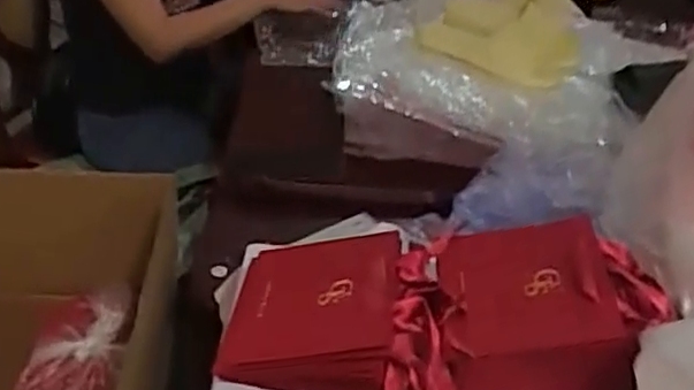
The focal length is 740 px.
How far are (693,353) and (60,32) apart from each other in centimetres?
178.8

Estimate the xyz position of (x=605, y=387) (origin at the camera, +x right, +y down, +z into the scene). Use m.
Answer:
(0.205, 0.152, 0.603)

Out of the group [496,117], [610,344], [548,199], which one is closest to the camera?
[610,344]

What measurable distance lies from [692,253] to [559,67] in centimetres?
72.5

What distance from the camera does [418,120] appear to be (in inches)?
42.73

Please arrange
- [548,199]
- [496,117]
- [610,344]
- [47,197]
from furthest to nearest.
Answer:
[496,117] → [47,197] → [548,199] → [610,344]

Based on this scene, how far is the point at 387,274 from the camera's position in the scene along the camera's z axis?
0.631 meters

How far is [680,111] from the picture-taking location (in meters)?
0.622

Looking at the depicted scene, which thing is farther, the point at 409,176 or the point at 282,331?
the point at 409,176

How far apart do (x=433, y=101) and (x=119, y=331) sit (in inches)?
20.97

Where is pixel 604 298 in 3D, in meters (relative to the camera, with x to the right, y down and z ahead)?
(0.204, 0.082, 0.599)

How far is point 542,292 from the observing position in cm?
63.7

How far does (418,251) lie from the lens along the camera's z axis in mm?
659

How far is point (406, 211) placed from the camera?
98.4 cm

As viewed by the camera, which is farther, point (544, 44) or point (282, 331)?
point (544, 44)

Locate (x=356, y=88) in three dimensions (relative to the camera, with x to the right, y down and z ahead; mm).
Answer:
(14, -166, 1143)

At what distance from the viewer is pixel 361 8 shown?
1.463m

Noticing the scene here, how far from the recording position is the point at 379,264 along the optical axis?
2.097 ft

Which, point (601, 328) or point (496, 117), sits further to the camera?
point (496, 117)

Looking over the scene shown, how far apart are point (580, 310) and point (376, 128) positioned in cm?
55.3

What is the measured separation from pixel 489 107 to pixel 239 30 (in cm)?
53.6

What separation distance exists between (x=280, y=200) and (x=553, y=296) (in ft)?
1.559

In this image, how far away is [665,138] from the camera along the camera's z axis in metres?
0.639
